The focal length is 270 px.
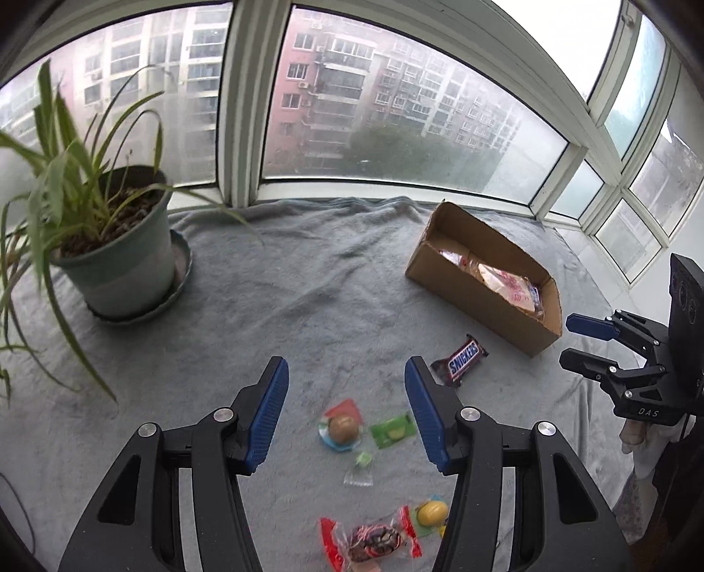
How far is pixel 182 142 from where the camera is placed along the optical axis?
0.28m

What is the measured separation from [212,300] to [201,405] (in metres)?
0.11

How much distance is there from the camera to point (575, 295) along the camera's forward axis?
51.1cm

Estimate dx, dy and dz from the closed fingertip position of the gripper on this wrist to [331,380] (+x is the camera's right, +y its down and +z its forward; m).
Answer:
(-0.014, 0.049, 0.118)

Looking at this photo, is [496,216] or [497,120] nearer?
[497,120]

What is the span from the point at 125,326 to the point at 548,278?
632 mm

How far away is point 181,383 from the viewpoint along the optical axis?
204 millimetres

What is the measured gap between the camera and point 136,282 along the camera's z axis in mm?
192

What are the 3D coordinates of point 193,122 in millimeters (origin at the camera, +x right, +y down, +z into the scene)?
(-205, -228, 266)

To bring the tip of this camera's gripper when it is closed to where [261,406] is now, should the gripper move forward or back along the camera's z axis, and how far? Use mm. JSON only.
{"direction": "back", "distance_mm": 51}

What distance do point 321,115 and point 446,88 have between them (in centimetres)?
22.7

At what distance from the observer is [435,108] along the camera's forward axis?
1.239 ft

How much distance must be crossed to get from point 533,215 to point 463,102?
21.07 inches

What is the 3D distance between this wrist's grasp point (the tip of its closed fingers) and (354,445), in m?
0.13

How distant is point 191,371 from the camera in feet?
0.70

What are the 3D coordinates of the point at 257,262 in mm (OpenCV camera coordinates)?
(-107, -36, 313)

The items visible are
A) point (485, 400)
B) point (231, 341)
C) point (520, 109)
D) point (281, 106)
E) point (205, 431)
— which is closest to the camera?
point (205, 431)

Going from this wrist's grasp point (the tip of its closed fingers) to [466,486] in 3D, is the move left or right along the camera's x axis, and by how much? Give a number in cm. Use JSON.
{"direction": "right", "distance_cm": 2.9}

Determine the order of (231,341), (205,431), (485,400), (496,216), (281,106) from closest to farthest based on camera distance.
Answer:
(205,431) < (231,341) < (485,400) < (281,106) < (496,216)

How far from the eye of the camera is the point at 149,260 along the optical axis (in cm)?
19.5

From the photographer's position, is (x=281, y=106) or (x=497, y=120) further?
(x=497, y=120)

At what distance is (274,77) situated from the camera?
25.7 cm

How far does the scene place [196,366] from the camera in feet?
0.72

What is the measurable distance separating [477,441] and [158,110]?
0.43 metres

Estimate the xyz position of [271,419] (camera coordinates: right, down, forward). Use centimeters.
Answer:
(-2.6, 4.3, 8.3)

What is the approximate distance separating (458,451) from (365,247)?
0.33 metres
